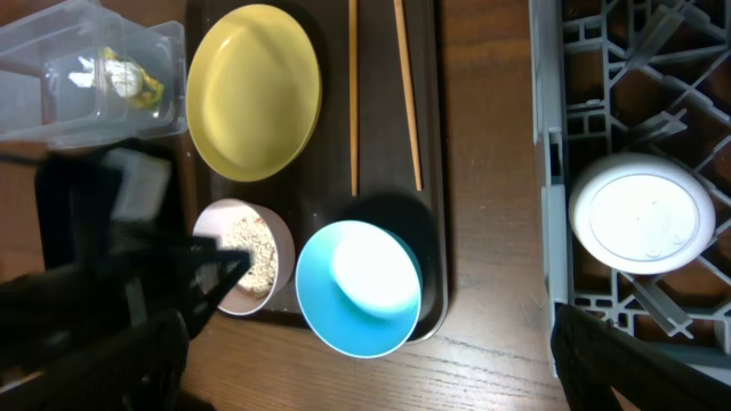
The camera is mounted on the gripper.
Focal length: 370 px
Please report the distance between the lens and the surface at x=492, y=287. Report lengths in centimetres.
About 31.3 cm.
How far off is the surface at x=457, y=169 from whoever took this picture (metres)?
About 0.320 m.
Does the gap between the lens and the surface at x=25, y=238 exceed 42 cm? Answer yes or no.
Yes.
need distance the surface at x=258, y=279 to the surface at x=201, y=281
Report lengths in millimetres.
About 131 mm.
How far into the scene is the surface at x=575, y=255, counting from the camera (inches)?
About 11.1 in.
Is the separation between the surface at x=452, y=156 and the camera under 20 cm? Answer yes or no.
No.
